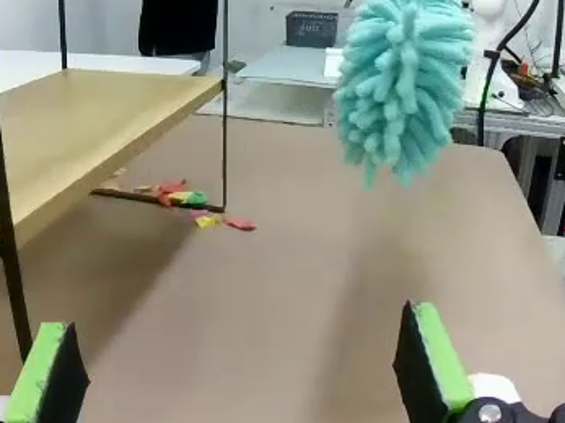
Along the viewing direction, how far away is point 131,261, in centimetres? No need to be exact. Looking through the camera, point 131,261 is about 57cm away.
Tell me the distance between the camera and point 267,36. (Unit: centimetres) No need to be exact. The distance between the camera and point 267,36 comes out to 341cm.
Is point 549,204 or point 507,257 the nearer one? Looking at point 549,204 and point 507,257, the camera sits closer to point 507,257.
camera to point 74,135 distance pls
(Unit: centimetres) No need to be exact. Point 74,135 has a depth from the camera of 42cm.
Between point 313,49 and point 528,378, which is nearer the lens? Between point 528,378 and point 313,49, the one more in the foreground is point 528,378.
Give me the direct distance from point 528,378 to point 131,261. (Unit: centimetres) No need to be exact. Measured in 3D, the distance from point 528,378 to point 131,261 is 39cm.
